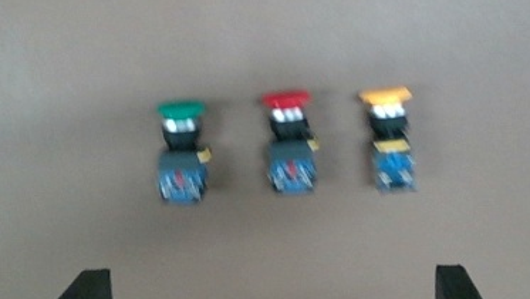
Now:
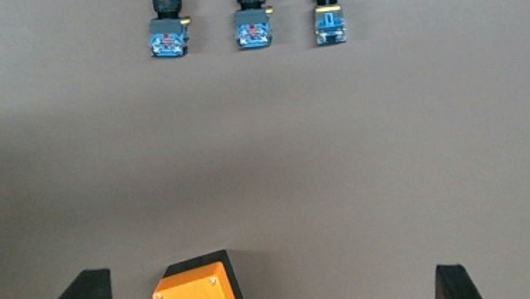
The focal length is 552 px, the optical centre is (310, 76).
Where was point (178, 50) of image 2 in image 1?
[193, 192]
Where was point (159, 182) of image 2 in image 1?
out of view
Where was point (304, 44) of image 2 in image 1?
[358, 183]
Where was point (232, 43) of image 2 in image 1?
[263, 183]
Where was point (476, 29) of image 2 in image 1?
out of view
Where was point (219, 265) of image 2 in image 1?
out of view
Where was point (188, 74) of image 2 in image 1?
[205, 225]
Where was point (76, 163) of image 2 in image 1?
out of view
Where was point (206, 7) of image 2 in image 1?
[231, 134]
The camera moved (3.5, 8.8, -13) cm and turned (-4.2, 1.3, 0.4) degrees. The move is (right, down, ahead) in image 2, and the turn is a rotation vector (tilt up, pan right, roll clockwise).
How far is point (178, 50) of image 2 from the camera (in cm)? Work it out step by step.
Same point in image 1: (193, 192)
Lens distortion: small
With the camera's turn undone = (193, 192) rotated by (4.2, -1.3, -0.4) degrees = (182, 152)
Shift in y = 152 − 50 = 102 px
Pixels from centre = 152 − 76 = 76 px
Depth = (focal length × move down − pixels from centre × move ahead) / shift = (552 × 8.8 − 76 × (-13)) / 102 = (4857.6 − (-988)) / 102 = 5845.6 / 102 = 57.3 cm
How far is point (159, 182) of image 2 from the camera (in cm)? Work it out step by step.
Same point in image 1: out of view, so can't triangulate
Depth ≈ 61.4 cm
